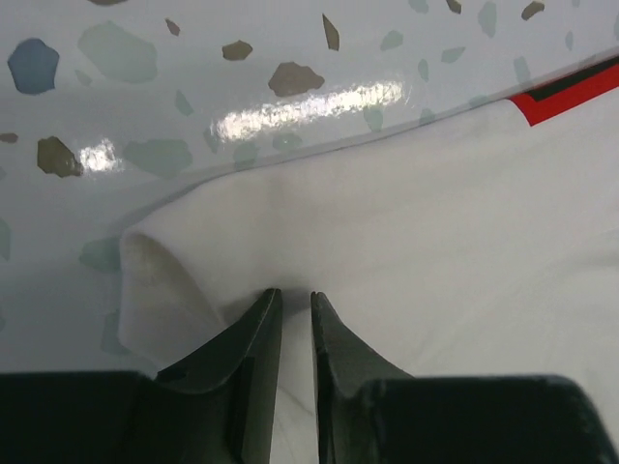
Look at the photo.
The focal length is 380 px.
Going 0.02 meters along the direction the fingers point: short of the cloth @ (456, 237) still? Return a boolean.

True

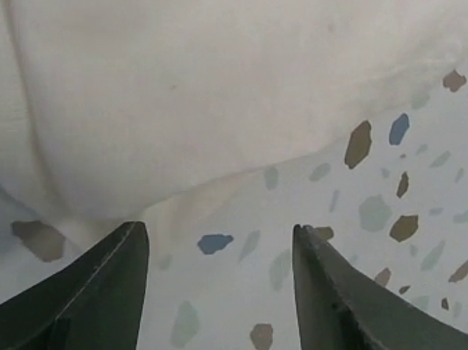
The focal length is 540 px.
Going 0.028 meters along the direction the fingers point: short of the cloth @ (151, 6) still? Return a boolean.

True

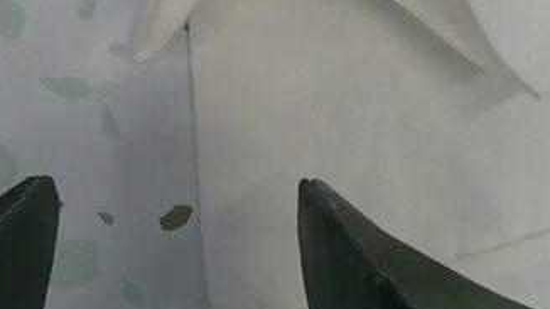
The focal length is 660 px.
Going 0.1 meters along the direction the fingers point: short of the cloth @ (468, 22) still? Return a boolean.

False

